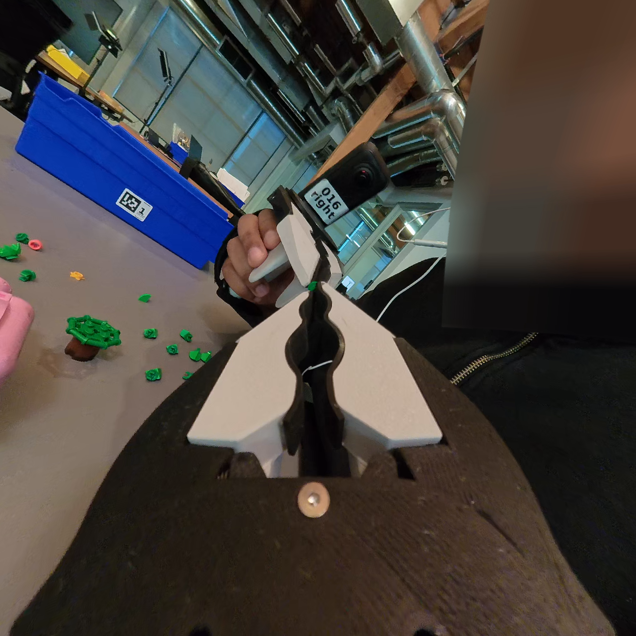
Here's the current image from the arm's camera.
Which lies at a shorter distance from the camera: the blue bin at column 113, row 165 or the spot at column 383, row 67?
That would be the blue bin at column 113, row 165.
how far the spot at column 236, row 277 from the blue bin at column 113, row 165
I need it in centimetres.
I get 31.0 centimetres.
How far from the camera would you say the spot at column 248, row 64 is in centimetres?
Its depth is about 487.7 centimetres.
Which of the spot at column 60, row 239 and the spot at column 63, row 197 is at the greater distance from the camera?
The spot at column 63, row 197 is deeper.
I need the actual distance from the spot at column 224, row 234 to the spot at column 248, row 64, not the on-screen one. I need it in centimetres.
Just about 638.8 centimetres.
Compare the depth of the spot at column 344, row 279 and the spot at column 224, row 234; which is closer to the camera?
The spot at column 224, row 234, it seems.
